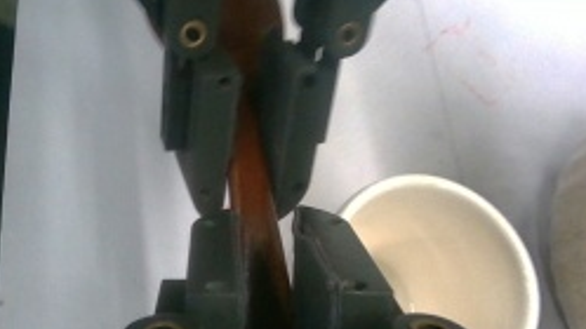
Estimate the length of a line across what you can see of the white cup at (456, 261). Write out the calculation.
Physical span ≈ 6.0 cm
Edge pixels: (352, 198), (537, 310)
Apparent span = √((537 − 352)² + (310 − 198)²) = 216 px
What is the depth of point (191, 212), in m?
0.213
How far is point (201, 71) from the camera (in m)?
0.104
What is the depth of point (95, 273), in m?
0.200
